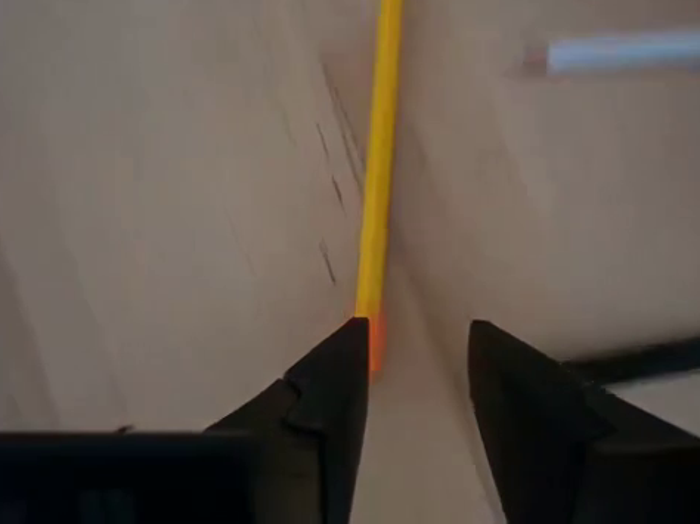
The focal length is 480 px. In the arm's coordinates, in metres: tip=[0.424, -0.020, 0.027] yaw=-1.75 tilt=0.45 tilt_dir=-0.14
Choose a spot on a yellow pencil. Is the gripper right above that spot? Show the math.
Yellow pencil: pixel (381, 169)
Spot straight below the gripper: (419, 337)
Offset right in the image ≈ -0.011 m
Offset up in the image ≈ 0.052 m
Image right, in the arm's axes = (cos(yaw), sin(yaw)) = (cos(-1.75), sin(-1.75)) = (-0.178, -0.984)
Image up, in the arm's axes = (-sin(yaw), cos(yaw)) = (0.984, -0.178)
Move = offset right · image right + offset up · image up = -0.011 · (-0.178, -0.984) + 0.052 · (0.984, -0.178) = (0.053, 0.002) m
Goal = tip + move = (0.424, -0.020) + (0.053, 0.002) = (0.477, -0.018) m
Distance to move = √(0.053² + 0.002²) = 0.053 m
Lined up (within 0.02 m)? 0.053 ≥ 0.02, so no
